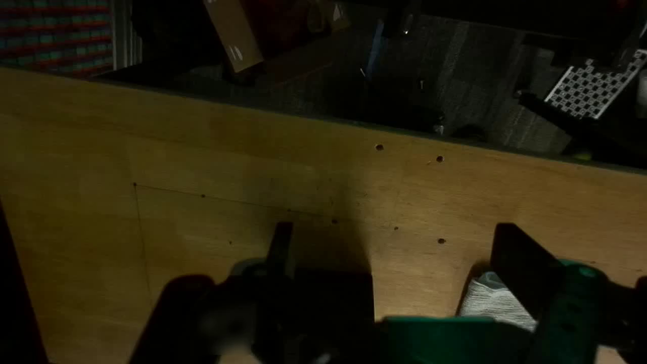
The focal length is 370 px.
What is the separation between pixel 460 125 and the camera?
1.406 meters

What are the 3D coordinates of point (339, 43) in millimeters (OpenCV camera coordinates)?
(52, -497, 1313)

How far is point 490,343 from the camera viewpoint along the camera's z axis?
8.8cm

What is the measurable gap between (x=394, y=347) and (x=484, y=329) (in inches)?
1.24

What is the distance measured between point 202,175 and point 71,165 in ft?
0.656

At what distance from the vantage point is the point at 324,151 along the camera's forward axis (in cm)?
49.6

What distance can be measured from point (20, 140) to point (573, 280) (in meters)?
0.674

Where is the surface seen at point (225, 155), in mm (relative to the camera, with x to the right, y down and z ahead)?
(-137, -39, 513)

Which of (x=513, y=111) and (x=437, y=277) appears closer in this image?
(x=437, y=277)

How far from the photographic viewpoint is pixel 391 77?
1.349 meters

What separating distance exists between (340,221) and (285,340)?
1.474 feet

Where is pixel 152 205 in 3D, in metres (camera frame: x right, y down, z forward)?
(-0.262, 0.033, 0.564)

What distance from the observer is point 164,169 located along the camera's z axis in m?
0.533

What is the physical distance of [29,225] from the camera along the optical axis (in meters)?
0.605

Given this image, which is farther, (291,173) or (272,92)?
(272,92)

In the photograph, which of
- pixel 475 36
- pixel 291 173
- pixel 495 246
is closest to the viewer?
pixel 495 246

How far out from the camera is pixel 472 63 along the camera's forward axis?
4.284 ft

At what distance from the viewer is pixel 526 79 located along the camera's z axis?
131.5 centimetres

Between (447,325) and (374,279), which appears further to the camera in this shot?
(374,279)

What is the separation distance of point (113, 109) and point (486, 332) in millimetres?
540

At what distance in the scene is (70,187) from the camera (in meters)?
0.565

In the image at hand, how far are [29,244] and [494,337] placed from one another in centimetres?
76.1

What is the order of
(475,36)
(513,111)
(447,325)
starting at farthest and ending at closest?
1. (513,111)
2. (475,36)
3. (447,325)
